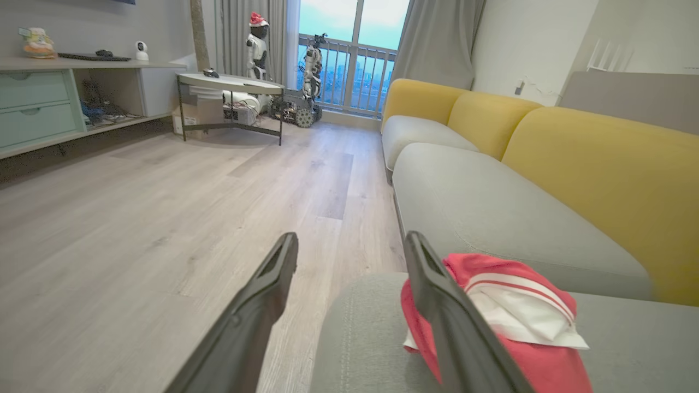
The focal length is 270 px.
The distance from the camera to the point at column 636, row 113 is 1.12 m.
The distance between the lens and the point at column 612, row 108 is 1.25 m.
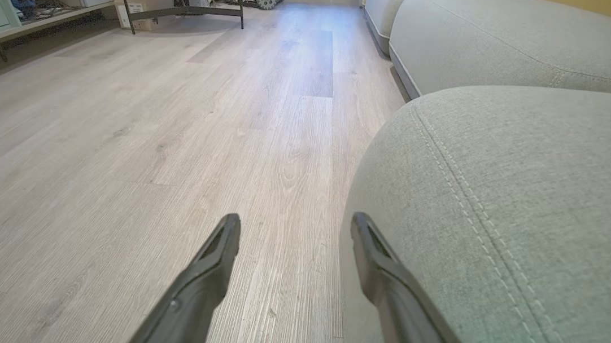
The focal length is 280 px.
The distance from the camera to the point at column 30, row 82 is 1.18 m.
The distance between the lens and the point at column 408, row 82 is 1.05 m.
